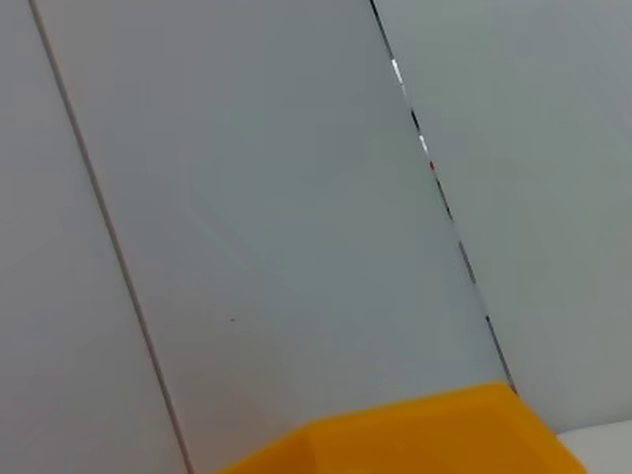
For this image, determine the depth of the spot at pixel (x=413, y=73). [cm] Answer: 95.5cm
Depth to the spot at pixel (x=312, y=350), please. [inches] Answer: 30.1in
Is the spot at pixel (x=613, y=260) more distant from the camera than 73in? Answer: no
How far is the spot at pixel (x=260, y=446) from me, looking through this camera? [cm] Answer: 69.8cm
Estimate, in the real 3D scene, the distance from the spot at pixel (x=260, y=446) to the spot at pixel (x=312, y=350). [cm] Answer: 9.6cm
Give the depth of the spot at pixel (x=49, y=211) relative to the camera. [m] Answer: 0.622m
